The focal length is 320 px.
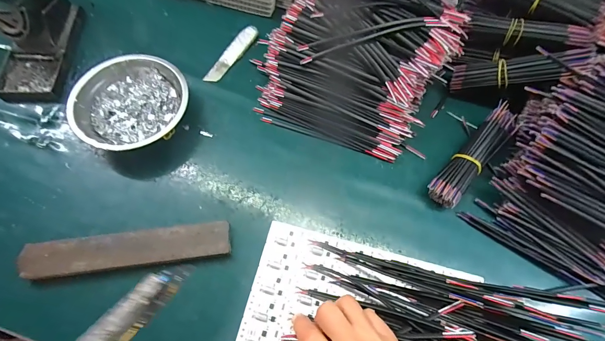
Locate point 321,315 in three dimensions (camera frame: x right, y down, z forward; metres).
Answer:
(0.016, 0.122, 0.267)

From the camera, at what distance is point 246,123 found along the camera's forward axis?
40.2 cm

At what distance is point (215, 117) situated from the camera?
40.3cm

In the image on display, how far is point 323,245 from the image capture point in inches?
13.69

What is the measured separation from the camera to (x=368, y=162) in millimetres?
394

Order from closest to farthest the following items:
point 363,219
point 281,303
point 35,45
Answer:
1. point 281,303
2. point 363,219
3. point 35,45

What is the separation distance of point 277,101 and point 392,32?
0.520ft

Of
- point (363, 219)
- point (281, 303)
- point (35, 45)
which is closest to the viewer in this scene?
point (281, 303)

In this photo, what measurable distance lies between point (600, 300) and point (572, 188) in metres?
0.129

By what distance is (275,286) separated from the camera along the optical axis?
33.0 cm

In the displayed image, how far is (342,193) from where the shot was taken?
0.377 metres

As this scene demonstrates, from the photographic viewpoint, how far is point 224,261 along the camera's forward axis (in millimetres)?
338

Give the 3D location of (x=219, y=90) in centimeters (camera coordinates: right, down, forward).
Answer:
(-10.9, -10.5, 41.8)

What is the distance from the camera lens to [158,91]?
1.294 feet

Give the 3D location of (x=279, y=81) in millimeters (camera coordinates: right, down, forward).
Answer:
(-29, -112, 399)

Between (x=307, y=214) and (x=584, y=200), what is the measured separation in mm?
297

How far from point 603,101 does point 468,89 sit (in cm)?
13.9

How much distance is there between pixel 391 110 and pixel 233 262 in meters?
0.252

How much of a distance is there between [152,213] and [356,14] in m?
0.324

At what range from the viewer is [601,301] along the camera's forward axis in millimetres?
347

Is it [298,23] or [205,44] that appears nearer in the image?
[298,23]

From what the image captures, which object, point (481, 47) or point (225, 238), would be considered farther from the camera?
point (481, 47)

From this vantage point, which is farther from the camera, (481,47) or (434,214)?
(481,47)
